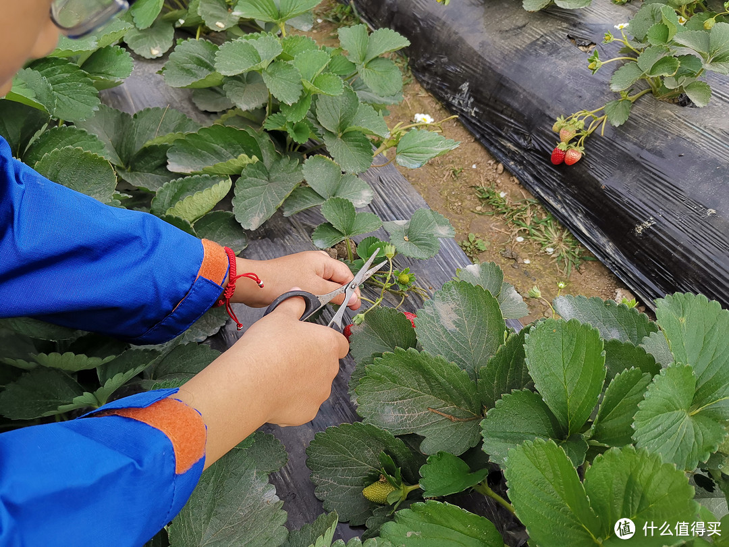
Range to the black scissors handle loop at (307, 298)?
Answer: 715 millimetres
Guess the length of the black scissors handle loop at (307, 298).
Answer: 54 millimetres
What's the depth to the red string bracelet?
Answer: 766 millimetres
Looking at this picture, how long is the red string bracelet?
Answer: 85 millimetres
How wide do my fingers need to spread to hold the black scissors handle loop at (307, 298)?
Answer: 29 millimetres
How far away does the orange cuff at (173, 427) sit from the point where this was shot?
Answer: 560 millimetres
